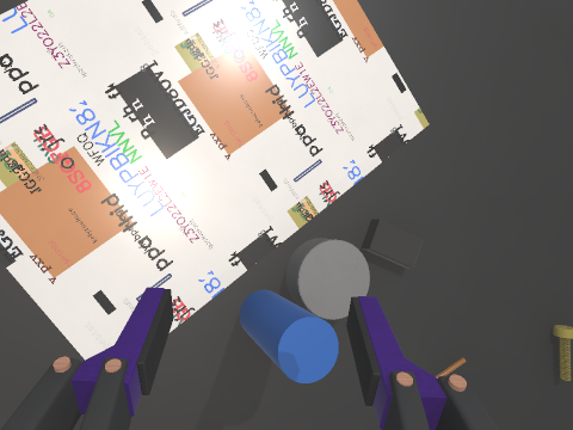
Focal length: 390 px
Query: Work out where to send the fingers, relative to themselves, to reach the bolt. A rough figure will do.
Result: right: 10 in, down: 6 in, forward: 5 in
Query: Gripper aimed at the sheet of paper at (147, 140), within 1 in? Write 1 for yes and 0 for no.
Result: 0
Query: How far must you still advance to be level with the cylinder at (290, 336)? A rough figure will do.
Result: ~1 in
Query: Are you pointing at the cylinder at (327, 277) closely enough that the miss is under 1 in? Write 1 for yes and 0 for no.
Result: 0
